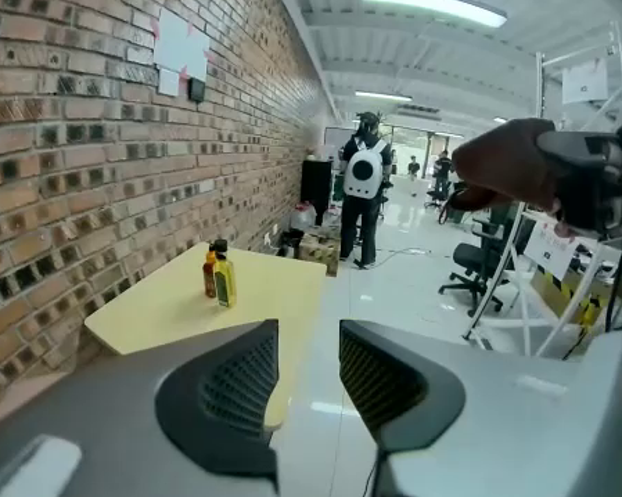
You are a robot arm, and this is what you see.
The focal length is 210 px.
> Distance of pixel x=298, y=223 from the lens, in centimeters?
246.2
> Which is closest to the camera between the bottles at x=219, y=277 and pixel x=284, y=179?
bottles at x=219, y=277
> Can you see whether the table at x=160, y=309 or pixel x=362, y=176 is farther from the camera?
pixel x=362, y=176
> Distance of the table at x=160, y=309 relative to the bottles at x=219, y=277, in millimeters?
222
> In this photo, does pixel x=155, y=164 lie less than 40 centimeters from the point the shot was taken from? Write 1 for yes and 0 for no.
0
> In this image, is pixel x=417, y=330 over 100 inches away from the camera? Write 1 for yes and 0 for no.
0
